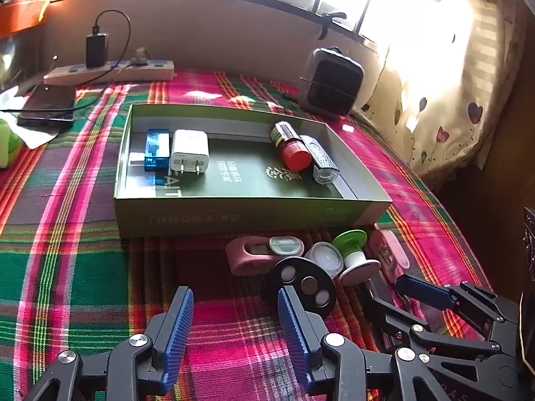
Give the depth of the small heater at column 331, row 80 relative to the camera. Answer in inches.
I'd say 14.5 in.
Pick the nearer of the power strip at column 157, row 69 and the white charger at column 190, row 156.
I'd say the white charger.
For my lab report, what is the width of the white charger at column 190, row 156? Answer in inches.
1.2 in
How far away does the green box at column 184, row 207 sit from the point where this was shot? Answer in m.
Somewhere near 0.145 m.
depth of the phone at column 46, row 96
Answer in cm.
Estimated at 23.0 cm.
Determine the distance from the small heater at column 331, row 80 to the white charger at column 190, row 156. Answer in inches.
Roughly 13.5 in in a straight line.
